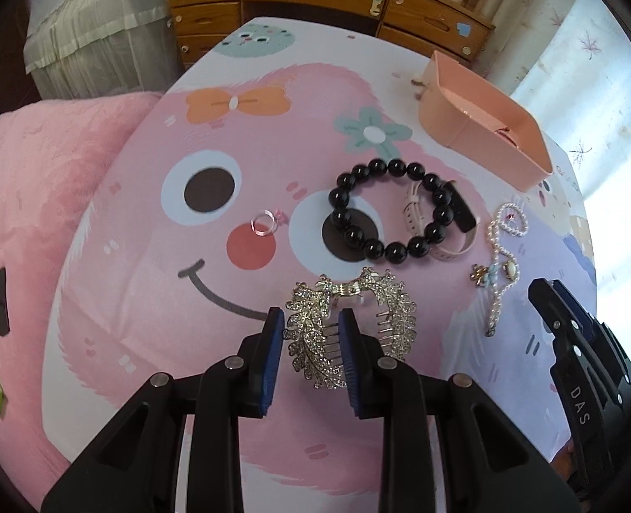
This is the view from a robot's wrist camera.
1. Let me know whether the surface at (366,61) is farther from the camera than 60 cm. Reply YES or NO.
NO.
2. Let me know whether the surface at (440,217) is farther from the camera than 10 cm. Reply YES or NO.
YES.
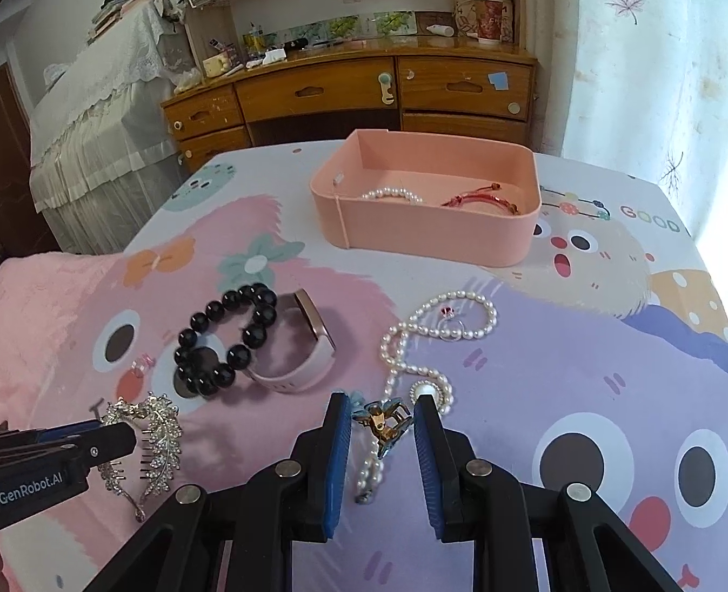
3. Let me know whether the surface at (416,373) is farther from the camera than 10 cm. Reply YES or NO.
YES.
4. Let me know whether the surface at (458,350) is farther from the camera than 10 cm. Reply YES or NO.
YES.
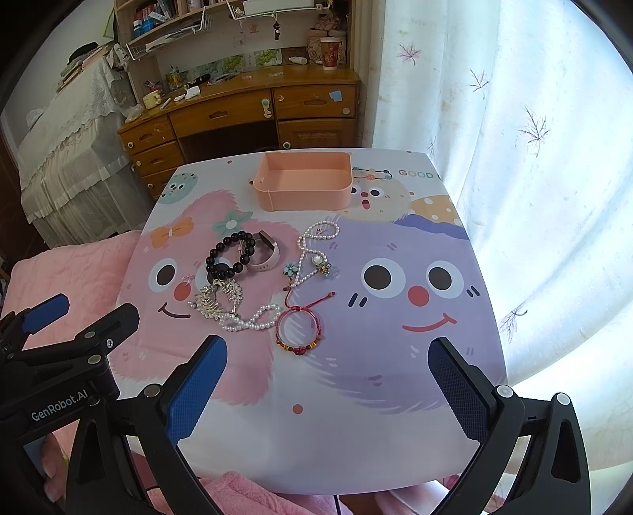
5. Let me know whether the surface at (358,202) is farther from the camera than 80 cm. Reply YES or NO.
NO.
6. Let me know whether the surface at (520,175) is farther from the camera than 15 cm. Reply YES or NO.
YES.
